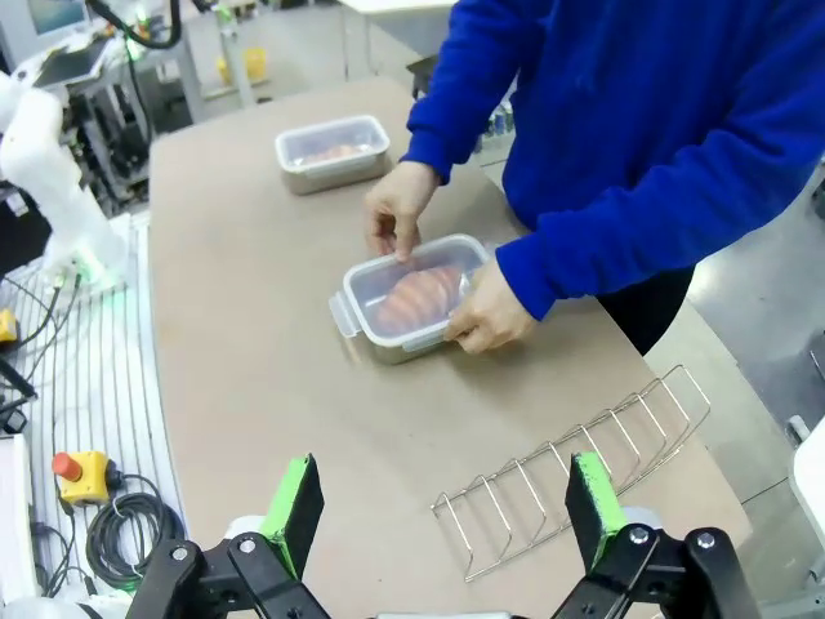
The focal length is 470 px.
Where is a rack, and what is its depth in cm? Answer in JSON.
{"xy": [503, 510], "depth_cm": 46.5}
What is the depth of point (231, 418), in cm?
52.9
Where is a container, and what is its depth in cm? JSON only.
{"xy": [337, 154], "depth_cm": 76.9}
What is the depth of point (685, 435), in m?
0.504
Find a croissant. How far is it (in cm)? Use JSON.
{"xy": [422, 297], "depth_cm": 59.1}
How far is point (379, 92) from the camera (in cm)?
99.2
